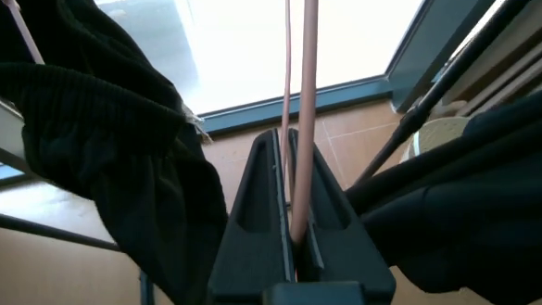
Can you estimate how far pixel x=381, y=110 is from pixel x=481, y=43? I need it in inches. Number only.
45
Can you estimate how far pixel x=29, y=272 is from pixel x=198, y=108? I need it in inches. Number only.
38
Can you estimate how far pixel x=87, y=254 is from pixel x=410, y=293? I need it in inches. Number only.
50
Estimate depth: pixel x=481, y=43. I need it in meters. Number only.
0.33
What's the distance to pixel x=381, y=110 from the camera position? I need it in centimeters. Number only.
143
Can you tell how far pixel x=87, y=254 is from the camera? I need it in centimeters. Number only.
119
